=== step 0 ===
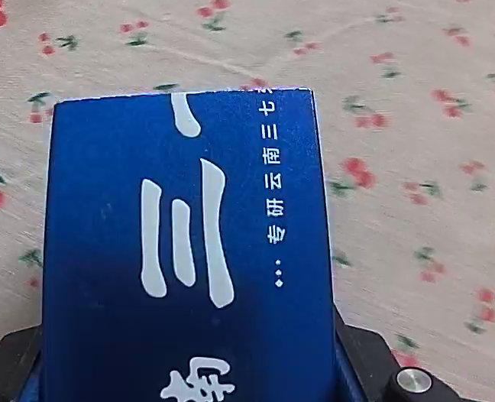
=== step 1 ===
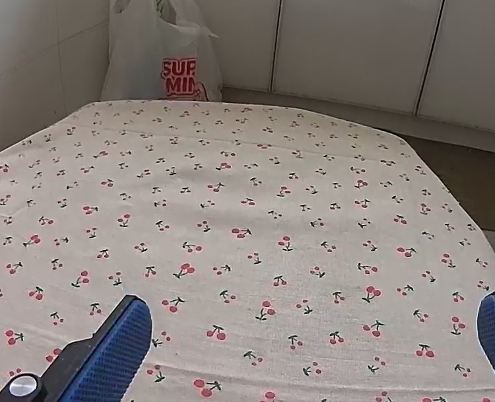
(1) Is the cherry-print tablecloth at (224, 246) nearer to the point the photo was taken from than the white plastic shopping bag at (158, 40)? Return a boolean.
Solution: True
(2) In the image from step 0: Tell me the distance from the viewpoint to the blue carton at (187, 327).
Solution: Approx. 85 millimeters.
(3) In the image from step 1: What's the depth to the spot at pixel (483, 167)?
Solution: Approx. 977 millimeters.
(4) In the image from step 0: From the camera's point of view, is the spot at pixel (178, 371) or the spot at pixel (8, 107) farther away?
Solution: The spot at pixel (8, 107).
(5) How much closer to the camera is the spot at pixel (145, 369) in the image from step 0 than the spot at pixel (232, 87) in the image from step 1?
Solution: 1010 millimeters.
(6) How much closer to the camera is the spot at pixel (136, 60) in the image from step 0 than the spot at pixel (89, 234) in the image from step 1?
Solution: 182 millimeters.
